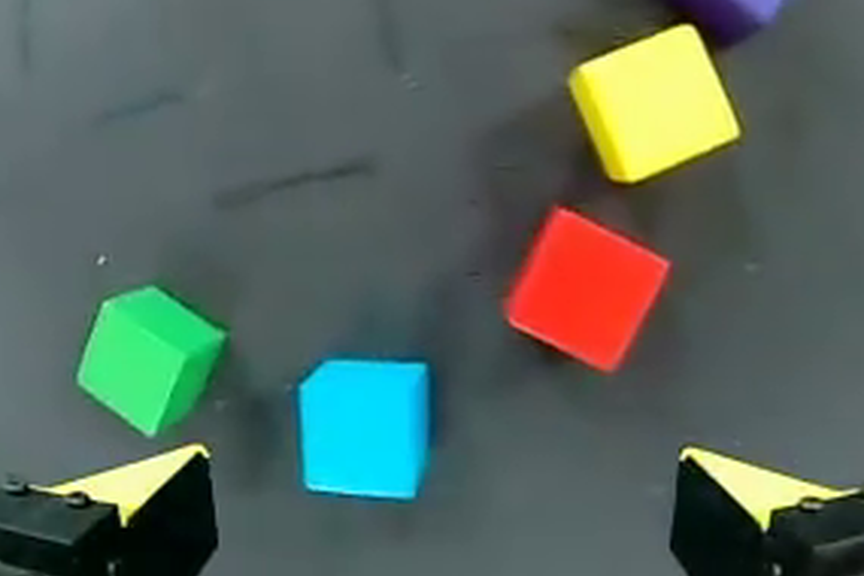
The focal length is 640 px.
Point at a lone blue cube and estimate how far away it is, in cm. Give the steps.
Position in the image: (365, 428)
Endpoints: (298, 428), (428, 428)
Size in pixels = 428 - 298 = 130 px
True size ~ 3.4 cm
Depth = focal length * true size / size in pixels = 640 * 3.4 / 130 = 16.7 cm
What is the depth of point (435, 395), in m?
0.181
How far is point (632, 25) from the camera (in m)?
0.169
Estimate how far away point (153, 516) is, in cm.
7.8
